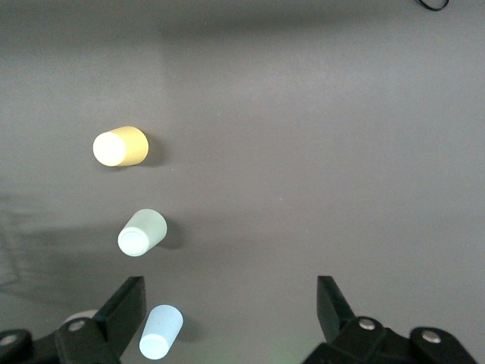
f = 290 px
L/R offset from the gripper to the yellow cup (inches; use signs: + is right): -7.7
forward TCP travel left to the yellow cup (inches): 13.4
